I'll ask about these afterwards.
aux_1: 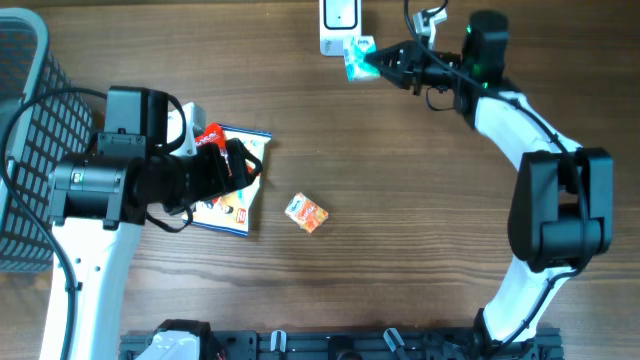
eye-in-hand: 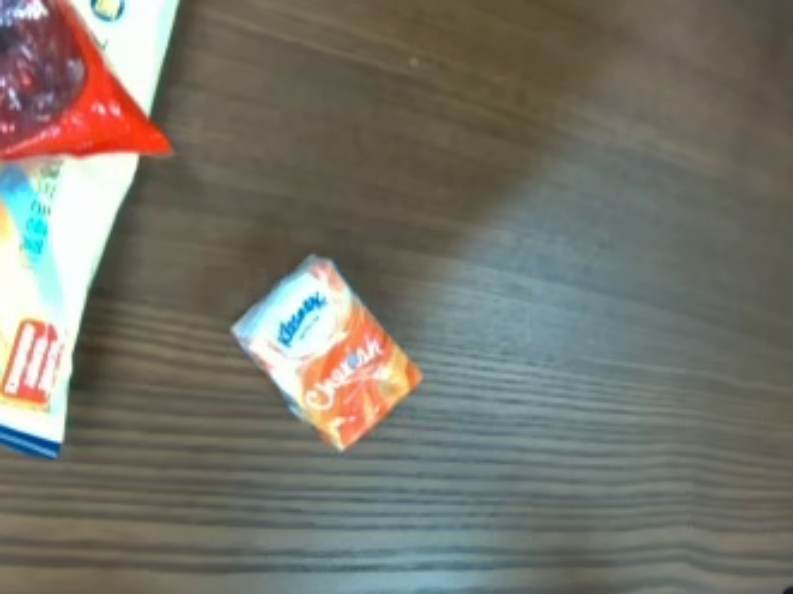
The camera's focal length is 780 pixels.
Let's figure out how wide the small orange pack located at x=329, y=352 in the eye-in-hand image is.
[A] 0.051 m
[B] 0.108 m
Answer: [A]
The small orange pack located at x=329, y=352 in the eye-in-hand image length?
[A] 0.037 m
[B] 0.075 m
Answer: [B]
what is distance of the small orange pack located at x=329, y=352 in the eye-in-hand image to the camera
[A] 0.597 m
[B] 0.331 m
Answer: [B]
